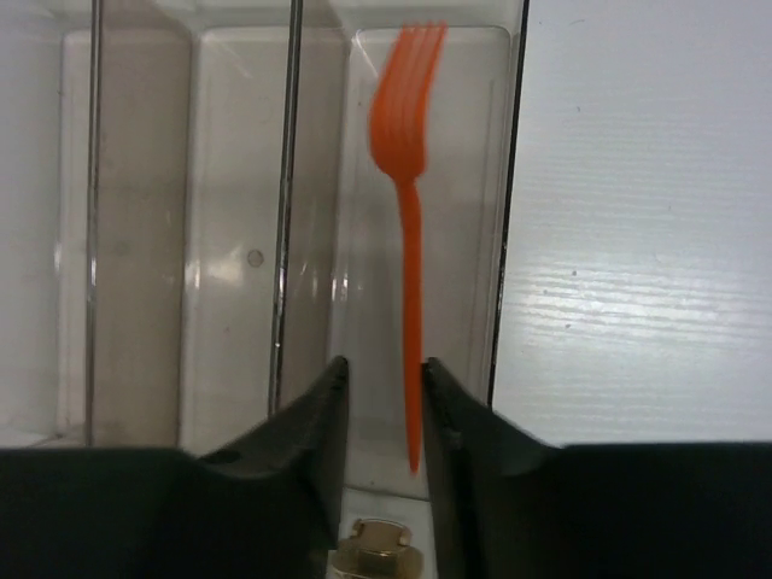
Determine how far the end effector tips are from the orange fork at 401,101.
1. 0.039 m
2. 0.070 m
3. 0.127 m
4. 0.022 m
3
